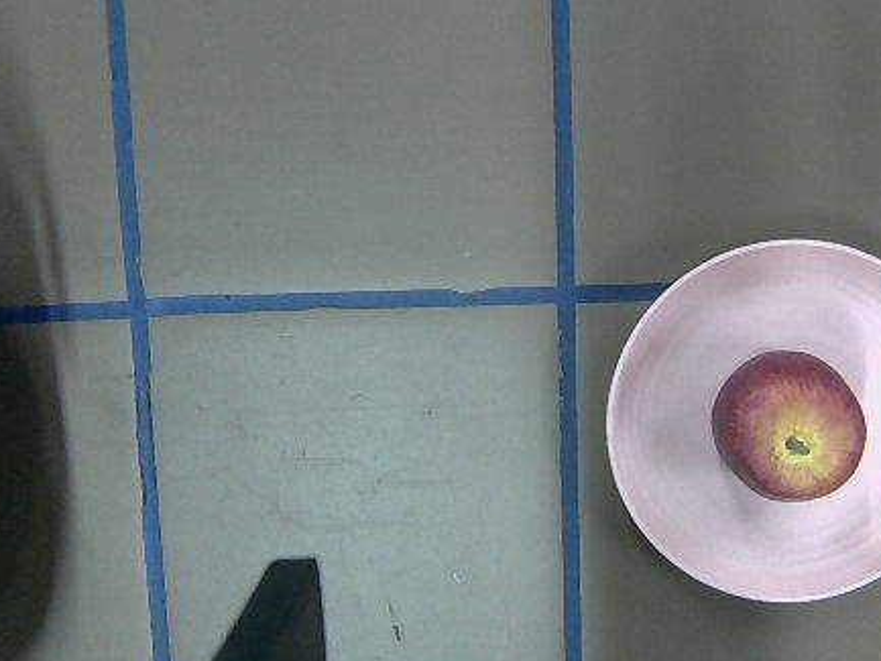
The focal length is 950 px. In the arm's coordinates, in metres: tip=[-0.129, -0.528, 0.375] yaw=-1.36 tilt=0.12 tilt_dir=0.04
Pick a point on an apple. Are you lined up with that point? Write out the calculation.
Apple: pixel (786, 415)
Spot straight below the gripper: (560, 364)
Gap right in the image: about 0.107 m
Gap up in the image: about -0.019 m
Image right, in the arm's axes = (cos(yaw), sin(yaw)) = (cos(-1.36), sin(-1.36)) = (0.209, -0.978)
Image up, in the arm's axes = (-sin(yaw), cos(yaw)) = (0.978, 0.209)
Move = gap right * image right + gap up * image up = 0.107 * (0.209, -0.978) + (-0.019) * (0.978, 0.209) = (0.004, -0.109) m
Goal = tip + move = (-0.129, -0.528) + (0.004, -0.109) = (-0.125, -0.637) m
Length of the move = sqrt(0.004^2 + (-0.109)^2) = 0.109 m
Lined up (within 0.02 m)? 0.109 >= 0.02, so no
